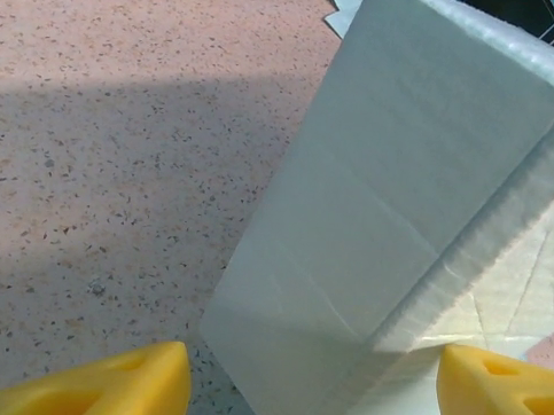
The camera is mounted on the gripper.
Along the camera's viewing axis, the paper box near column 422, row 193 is 8 centimetres out.
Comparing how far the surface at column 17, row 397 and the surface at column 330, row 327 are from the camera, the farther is the surface at column 330, row 327.
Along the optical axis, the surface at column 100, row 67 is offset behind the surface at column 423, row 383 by 18 centimetres.
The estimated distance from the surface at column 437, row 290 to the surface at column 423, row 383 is 4 centimetres.
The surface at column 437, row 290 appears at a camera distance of 8 centimetres.
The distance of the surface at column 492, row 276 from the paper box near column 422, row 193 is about 2 centimetres.
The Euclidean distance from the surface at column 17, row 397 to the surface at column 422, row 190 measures 7 centimetres.
